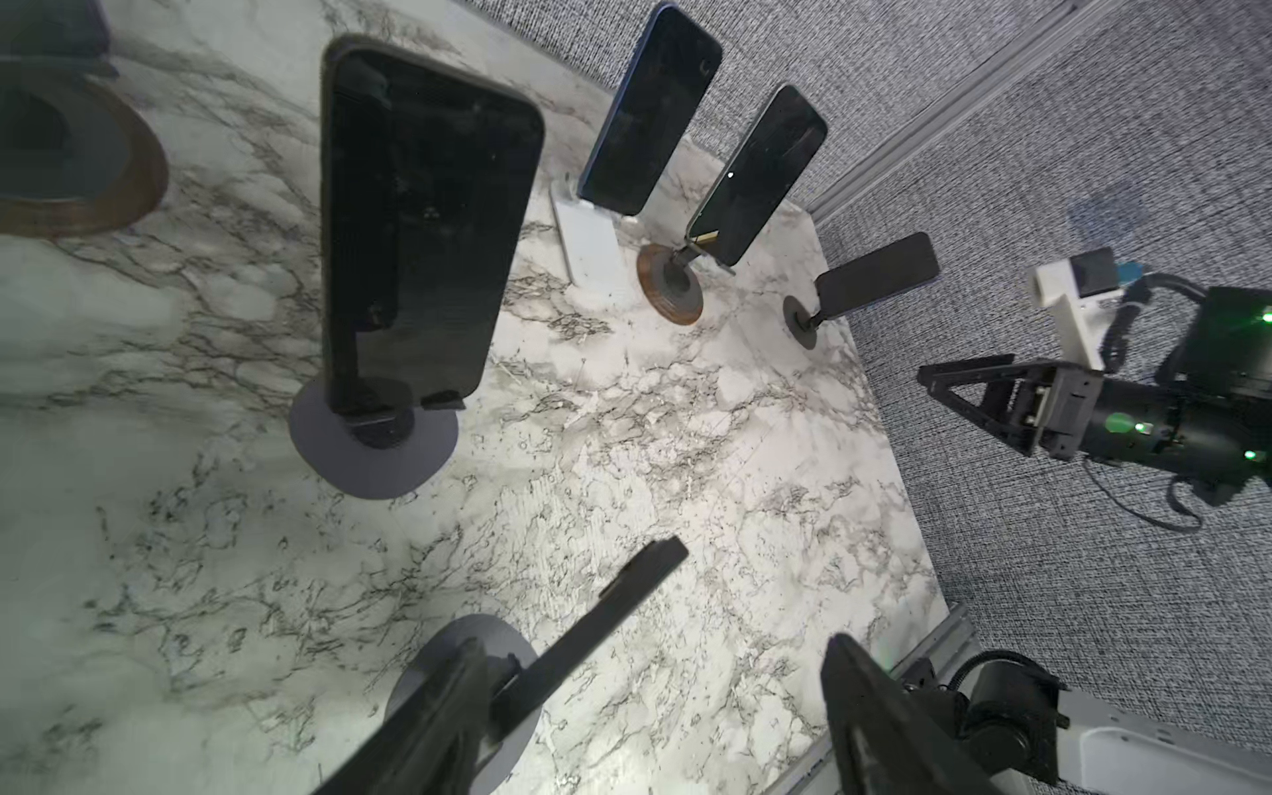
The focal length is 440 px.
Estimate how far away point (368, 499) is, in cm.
25.3
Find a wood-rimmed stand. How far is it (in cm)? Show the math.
Position in the image: (670, 289)
Edges: (665, 245), (674, 322)
Size in pixels = sqrt((674 - 665)^2 + (322 - 245)^2) = 78 px
True size ≈ 8.9 cm
Depth = focal length * true size / size in pixels = 440 * 8.9 / 78 = 50.2 cm
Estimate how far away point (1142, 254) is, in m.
0.594
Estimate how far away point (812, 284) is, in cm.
76.4
